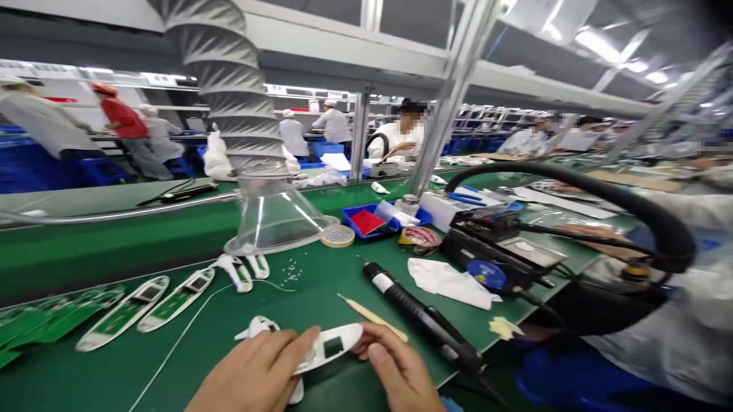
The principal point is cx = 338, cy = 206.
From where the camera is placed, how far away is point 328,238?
43.4 centimetres

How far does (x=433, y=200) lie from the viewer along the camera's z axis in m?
0.49

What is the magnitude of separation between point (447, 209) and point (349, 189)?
19.37 inches

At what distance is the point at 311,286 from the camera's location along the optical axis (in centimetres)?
32.4

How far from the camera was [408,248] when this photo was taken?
409mm

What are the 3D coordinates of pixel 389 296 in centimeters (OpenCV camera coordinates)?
(8.6, 20.1, 30.0)

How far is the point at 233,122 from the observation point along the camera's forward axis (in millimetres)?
208

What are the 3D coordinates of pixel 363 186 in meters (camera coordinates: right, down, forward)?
(0.133, -0.144, 0.952)

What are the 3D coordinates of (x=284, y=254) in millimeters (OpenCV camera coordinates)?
(-118, 142, 396)

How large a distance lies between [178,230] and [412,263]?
0.54 meters

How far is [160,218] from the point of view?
1.391ft

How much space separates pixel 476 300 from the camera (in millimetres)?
303

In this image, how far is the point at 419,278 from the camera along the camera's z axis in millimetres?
343

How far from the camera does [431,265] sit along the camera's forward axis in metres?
0.36
